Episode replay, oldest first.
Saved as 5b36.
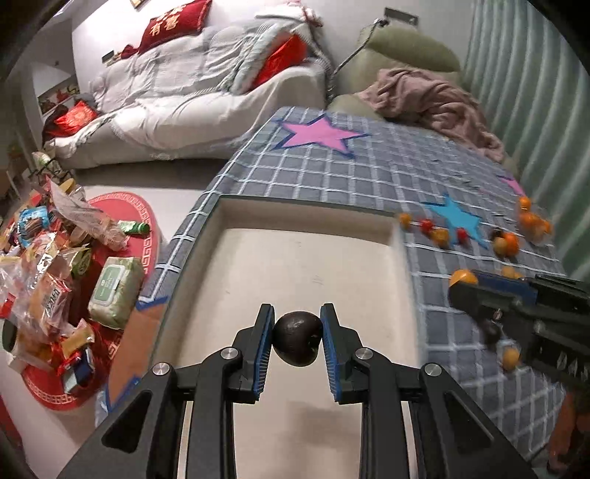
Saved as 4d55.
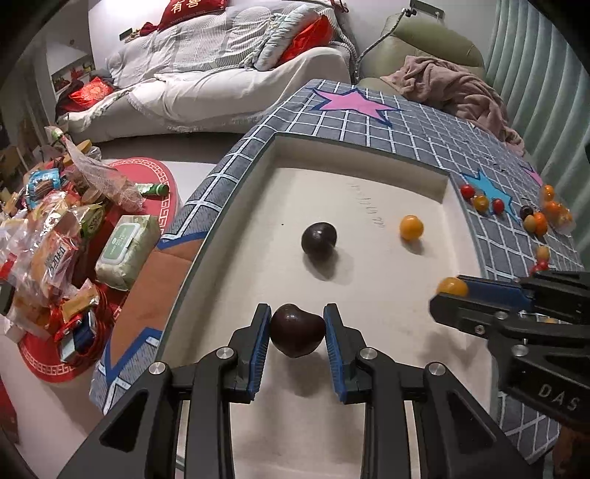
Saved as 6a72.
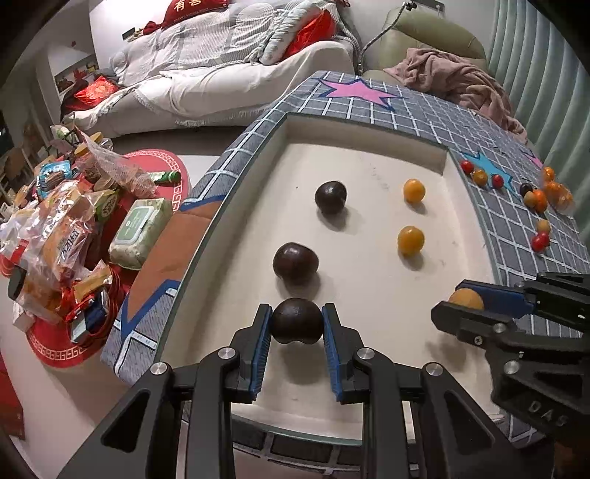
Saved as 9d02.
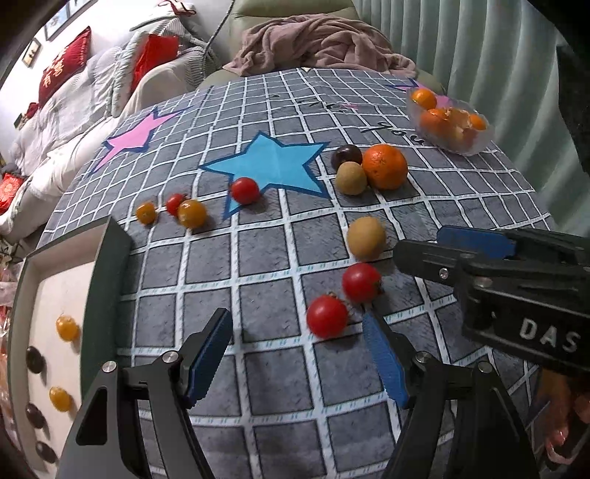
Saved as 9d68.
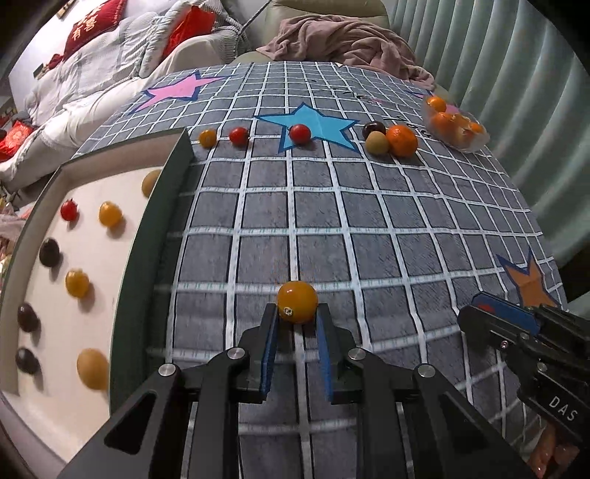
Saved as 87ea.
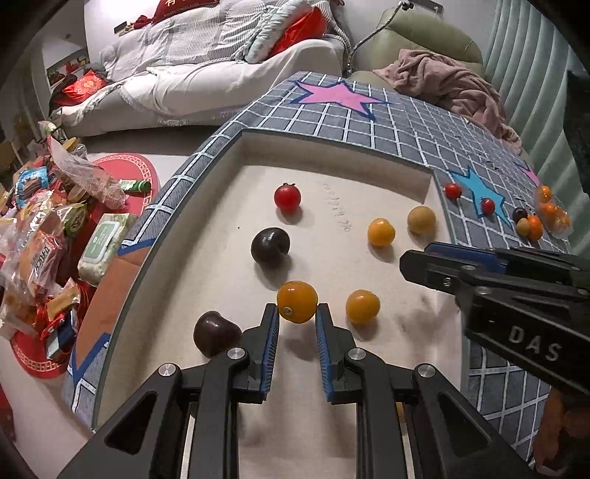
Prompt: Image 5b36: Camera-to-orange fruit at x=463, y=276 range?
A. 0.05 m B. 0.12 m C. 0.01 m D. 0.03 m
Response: B

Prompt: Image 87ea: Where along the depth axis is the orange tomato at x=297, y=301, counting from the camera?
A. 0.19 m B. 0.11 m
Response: B

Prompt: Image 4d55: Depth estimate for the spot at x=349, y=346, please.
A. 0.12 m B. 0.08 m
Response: B

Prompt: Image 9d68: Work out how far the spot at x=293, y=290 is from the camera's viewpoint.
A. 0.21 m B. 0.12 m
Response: B

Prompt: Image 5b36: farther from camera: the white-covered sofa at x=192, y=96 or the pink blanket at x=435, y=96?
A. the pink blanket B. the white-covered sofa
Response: B

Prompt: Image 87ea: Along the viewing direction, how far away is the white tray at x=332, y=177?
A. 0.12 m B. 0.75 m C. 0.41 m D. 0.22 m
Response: D

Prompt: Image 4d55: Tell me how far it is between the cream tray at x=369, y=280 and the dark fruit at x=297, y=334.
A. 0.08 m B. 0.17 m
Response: A

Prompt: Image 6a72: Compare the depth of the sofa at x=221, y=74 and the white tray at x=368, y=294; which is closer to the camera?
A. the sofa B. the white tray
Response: B

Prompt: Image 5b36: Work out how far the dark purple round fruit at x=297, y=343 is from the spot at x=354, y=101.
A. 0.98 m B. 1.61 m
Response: A

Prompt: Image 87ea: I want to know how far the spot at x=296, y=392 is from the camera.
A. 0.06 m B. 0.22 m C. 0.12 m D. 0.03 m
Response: C

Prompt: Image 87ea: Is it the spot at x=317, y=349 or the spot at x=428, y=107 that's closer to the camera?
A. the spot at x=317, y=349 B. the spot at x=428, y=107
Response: A

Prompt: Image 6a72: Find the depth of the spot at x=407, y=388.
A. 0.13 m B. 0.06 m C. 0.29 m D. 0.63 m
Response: B

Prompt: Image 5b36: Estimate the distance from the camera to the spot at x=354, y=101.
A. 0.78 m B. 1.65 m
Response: A

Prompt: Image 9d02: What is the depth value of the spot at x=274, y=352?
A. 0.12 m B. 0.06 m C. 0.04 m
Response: A

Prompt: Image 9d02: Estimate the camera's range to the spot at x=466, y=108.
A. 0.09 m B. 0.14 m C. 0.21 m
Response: C

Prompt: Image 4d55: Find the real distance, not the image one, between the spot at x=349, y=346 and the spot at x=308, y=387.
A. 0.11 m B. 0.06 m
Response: B

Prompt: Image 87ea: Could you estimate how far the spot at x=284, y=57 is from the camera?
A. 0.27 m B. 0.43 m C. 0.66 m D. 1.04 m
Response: C

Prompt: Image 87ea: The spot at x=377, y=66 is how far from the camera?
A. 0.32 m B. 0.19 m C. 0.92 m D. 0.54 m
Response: C

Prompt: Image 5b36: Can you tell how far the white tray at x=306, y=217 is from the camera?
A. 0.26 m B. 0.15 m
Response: A

